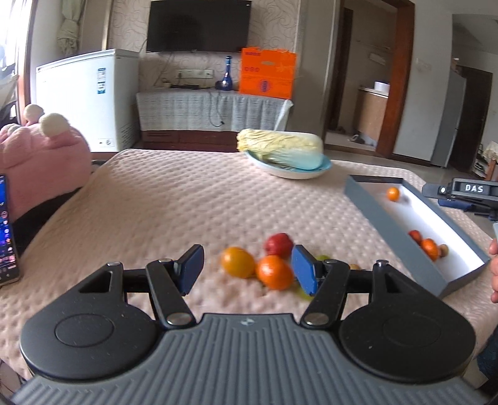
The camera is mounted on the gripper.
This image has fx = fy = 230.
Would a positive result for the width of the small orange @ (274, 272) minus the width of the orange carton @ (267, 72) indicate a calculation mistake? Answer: yes
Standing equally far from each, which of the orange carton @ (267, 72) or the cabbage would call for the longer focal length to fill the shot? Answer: the cabbage
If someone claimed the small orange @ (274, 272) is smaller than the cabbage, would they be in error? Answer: no
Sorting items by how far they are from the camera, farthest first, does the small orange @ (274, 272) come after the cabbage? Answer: yes
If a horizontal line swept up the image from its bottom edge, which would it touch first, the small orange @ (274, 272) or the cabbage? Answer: the small orange
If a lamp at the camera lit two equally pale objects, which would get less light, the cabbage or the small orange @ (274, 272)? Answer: the cabbage
